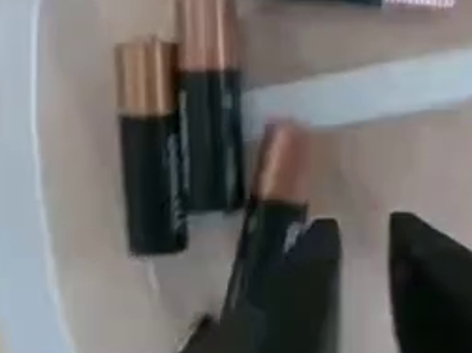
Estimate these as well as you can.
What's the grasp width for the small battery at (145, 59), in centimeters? Looks like 1.4 cm.
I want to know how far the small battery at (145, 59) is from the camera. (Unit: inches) 5.6 in, roughly.
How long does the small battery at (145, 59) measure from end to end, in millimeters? around 51 mm
